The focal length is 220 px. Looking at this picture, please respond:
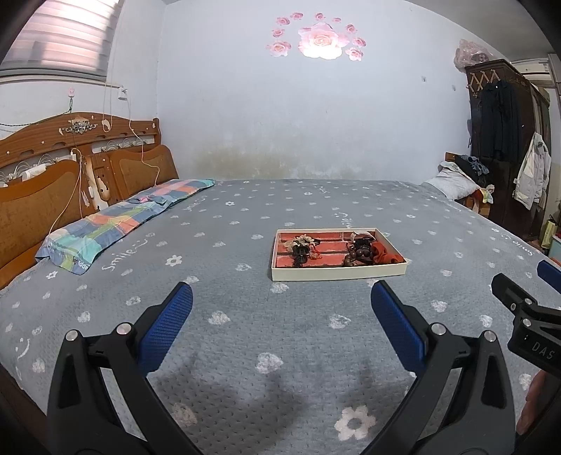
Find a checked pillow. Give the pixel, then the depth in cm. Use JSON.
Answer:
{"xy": [116, 224], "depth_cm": 69.4}

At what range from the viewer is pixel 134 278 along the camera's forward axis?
1.489 feet

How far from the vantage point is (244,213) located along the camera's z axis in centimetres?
95.4

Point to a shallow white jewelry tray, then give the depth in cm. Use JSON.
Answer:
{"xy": [336, 274], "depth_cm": 46.5}

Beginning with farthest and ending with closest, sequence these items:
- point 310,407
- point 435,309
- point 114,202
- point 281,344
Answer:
point 114,202 → point 435,309 → point 281,344 → point 310,407

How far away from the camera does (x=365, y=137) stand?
5.260 feet

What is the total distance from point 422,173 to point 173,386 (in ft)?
7.167

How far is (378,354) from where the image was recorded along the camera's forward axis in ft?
0.855

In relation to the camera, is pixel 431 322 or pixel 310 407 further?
pixel 431 322

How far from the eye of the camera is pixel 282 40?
1.331 metres

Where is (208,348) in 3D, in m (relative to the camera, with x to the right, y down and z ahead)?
(-0.112, 0.196, 0.286)

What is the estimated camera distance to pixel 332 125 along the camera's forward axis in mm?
1591

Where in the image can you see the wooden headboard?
[70, 175]

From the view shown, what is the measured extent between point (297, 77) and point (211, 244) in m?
1.522

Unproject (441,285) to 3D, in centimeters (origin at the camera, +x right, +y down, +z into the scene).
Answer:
(38.0, 14.5, 38.9)

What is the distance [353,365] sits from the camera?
0.813 feet

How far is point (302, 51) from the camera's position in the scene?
137.0cm

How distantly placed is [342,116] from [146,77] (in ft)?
5.694

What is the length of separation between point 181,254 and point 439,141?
2.216 metres

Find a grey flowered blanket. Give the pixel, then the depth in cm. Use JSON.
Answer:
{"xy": [245, 332], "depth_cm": 32.7}

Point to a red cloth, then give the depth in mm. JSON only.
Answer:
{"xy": [384, 253], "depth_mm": 496}

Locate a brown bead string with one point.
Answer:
[359,253]

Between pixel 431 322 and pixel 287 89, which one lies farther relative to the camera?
pixel 287 89
